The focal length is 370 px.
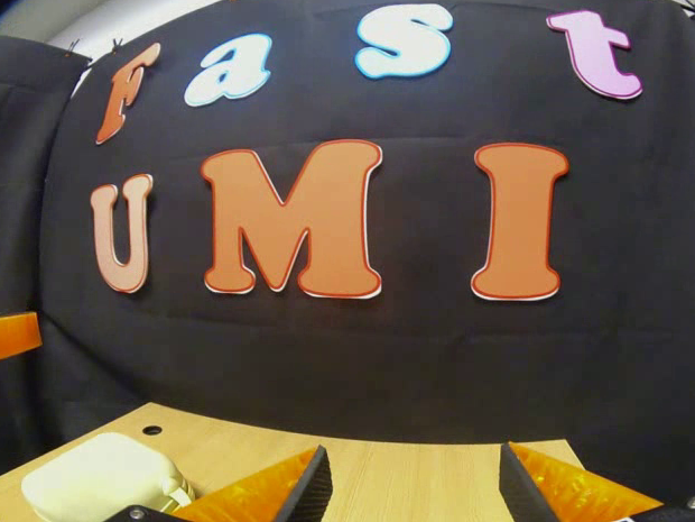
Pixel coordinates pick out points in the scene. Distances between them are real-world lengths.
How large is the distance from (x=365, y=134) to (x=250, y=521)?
63.9cm

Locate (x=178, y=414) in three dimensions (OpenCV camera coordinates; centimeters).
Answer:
(-49.1, 46.3, 83.9)

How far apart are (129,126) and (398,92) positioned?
72.0 cm

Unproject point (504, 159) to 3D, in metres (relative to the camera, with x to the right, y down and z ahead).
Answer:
(0.259, -0.201, 0.545)

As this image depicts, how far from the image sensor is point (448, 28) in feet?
1.808

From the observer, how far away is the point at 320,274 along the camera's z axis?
0.661 meters

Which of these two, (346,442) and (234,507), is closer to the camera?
(234,507)

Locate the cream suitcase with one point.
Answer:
(94,478)

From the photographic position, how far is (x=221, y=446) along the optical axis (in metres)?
0.682

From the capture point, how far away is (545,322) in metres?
0.556

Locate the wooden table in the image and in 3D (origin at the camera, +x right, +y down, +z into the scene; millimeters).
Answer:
(414, 507), at (90, 446, 440)

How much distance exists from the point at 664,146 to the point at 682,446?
754mm

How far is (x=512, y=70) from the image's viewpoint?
20.64 inches

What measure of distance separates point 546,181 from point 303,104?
478 millimetres

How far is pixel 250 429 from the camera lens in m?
0.768

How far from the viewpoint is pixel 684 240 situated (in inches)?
17.71

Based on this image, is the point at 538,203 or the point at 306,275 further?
the point at 306,275

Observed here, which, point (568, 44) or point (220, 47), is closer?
point (568, 44)

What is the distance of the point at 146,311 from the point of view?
2.660 ft
